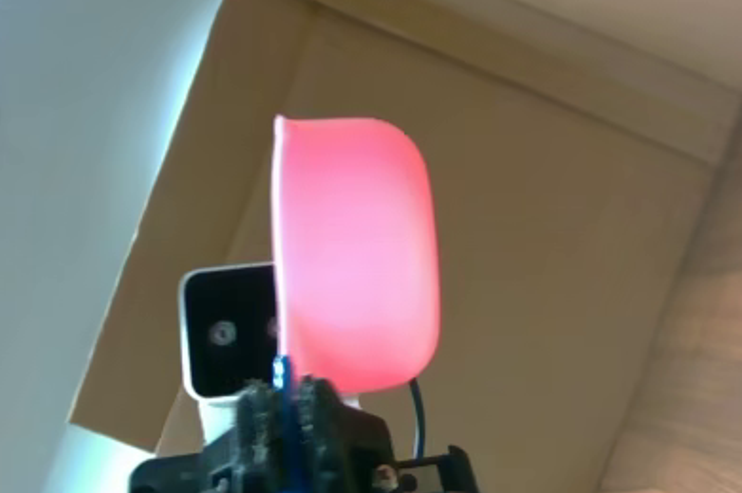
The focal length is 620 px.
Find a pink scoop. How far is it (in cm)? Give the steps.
Position in the image: (353, 226)
Edge pixels: (349, 120), (362, 391)
Apparent size = √((362 − 349)² + (391 − 120)²) = 271 px
True size ≈ 6.3 cm
Distance from the camera = focal length × true size / apparent size = 620 × 6.3 / 271 = 14.4 cm
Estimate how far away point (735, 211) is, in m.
0.766
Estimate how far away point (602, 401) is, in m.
0.843
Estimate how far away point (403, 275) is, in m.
0.132
